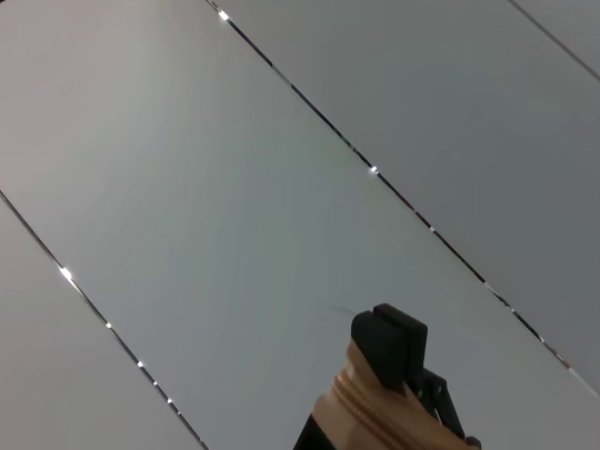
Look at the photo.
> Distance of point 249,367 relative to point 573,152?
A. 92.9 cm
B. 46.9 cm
B. 46.9 cm
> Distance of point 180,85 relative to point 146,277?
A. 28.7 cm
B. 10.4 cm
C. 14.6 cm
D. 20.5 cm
A. 28.7 cm
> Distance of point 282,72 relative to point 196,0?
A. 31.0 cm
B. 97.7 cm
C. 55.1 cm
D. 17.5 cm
D. 17.5 cm
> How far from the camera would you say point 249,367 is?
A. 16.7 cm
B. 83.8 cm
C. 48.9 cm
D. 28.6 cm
B. 83.8 cm
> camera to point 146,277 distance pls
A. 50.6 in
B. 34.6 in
B. 34.6 in
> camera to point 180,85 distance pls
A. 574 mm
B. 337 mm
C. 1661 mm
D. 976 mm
D. 976 mm
